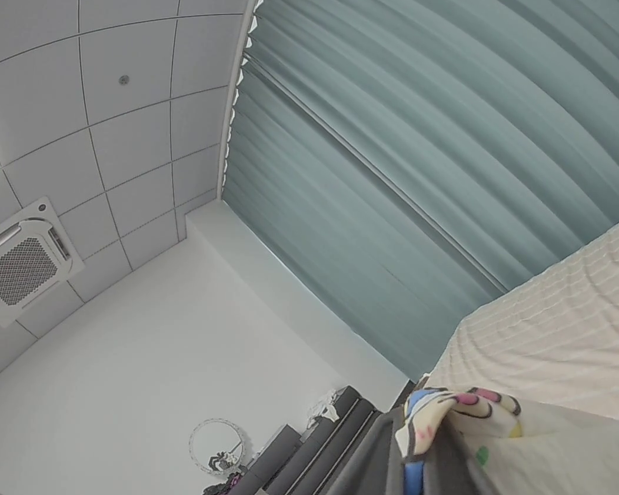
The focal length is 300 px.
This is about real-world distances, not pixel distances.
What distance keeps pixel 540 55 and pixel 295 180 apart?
192.1cm

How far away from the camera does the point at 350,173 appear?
6.766 ft

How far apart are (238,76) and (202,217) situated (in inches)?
61.46

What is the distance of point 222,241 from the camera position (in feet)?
10.870

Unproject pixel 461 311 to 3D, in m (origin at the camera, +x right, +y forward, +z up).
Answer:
(1.054, 1.943, -0.463)

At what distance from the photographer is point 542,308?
958 mm

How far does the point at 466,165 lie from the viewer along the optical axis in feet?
4.758

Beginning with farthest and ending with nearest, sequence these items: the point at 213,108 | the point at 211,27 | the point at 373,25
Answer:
the point at 213,108
the point at 211,27
the point at 373,25

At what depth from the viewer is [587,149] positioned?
0.955 m

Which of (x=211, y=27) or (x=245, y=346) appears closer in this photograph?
(x=211, y=27)

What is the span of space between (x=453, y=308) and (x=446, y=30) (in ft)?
5.764

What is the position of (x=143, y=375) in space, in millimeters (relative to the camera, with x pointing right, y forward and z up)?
(-1634, 2736, -1165)

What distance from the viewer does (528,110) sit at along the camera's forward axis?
3.567 ft

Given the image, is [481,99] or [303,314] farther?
[303,314]

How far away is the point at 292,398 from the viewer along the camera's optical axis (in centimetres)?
284.6

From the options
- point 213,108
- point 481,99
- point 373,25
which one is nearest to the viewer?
point 481,99

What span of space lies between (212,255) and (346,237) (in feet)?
5.318

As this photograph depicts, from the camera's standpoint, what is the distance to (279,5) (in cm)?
179.2

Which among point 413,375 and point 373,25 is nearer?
point 373,25

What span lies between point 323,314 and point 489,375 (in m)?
2.204

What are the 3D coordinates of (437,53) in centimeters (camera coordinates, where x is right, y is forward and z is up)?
(57.7, 127.2, 98.4)

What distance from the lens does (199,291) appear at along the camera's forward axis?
10.793ft

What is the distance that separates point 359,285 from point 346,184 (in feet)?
3.042
